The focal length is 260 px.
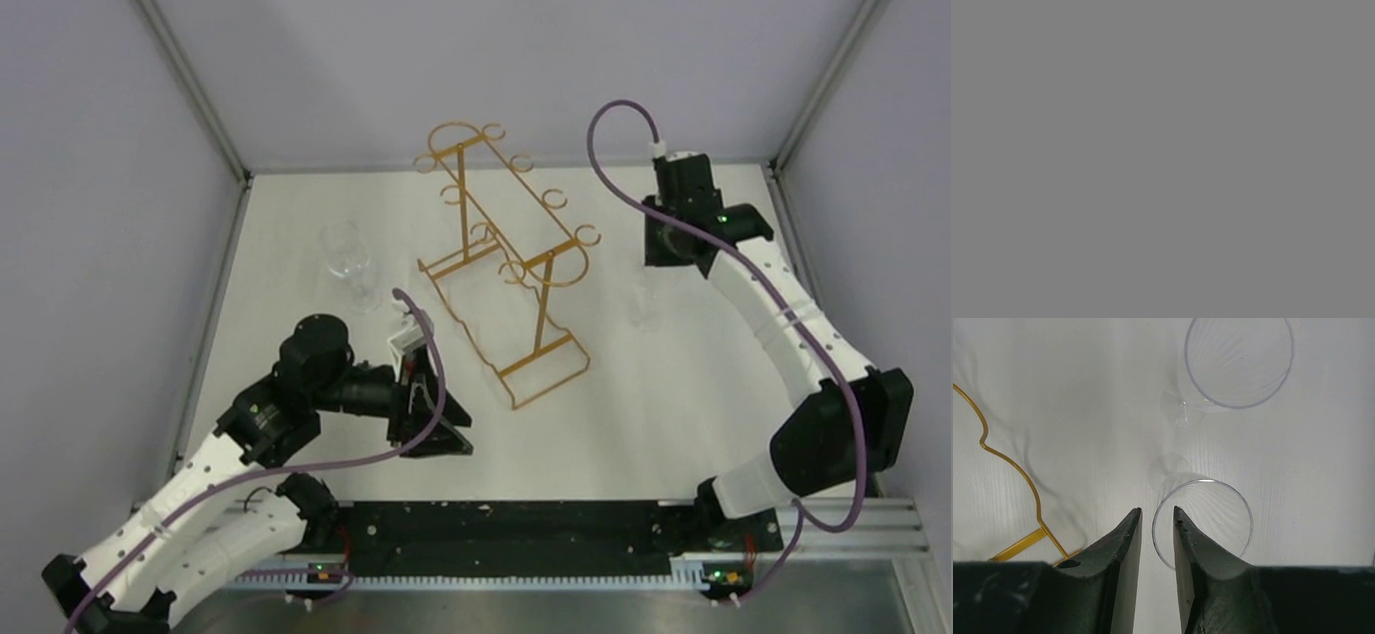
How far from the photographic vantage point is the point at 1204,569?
67 millimetres

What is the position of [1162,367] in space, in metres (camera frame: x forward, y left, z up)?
(0.317, 0.003, 0.136)

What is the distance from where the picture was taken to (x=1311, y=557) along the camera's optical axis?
1.204 feet

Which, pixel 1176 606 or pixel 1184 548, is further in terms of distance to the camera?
pixel 1176 606

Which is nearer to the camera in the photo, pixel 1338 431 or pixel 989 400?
pixel 989 400

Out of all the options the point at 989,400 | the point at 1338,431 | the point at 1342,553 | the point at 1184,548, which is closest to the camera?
the point at 1184,548

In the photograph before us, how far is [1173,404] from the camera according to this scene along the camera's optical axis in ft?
1.064

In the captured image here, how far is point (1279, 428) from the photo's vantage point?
0.336 metres

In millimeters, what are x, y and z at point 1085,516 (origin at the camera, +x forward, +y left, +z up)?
(340, 103, -51)

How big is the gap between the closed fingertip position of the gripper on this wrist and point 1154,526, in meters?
0.202

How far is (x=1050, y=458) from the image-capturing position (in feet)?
1.071

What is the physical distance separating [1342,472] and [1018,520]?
440 mm

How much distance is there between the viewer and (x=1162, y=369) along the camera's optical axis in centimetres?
31.7

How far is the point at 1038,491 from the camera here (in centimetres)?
33.2

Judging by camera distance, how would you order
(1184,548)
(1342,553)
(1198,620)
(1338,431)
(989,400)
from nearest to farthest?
(1198,620)
(1184,548)
(989,400)
(1338,431)
(1342,553)

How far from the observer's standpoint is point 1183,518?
12.5 centimetres

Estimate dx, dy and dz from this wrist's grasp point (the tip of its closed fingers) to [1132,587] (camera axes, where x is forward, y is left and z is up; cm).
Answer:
(-3.8, 1.0, -2.7)

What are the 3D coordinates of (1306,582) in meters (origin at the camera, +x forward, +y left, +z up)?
(0.033, -0.018, -0.013)

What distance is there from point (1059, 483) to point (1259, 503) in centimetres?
26.6

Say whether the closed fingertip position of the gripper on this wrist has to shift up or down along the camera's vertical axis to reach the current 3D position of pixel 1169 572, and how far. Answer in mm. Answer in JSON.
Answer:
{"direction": "down", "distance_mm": 112}

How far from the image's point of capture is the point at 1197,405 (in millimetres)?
326

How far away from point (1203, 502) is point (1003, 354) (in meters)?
0.306

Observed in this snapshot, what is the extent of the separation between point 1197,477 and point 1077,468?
0.155 m

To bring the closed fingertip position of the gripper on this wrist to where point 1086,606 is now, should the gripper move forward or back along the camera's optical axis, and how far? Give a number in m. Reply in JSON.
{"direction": "back", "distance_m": 0.097}

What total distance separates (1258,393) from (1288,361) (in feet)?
0.178

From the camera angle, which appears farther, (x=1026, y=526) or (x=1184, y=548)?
(x=1026, y=526)

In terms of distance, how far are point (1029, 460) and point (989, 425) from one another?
0.063 meters
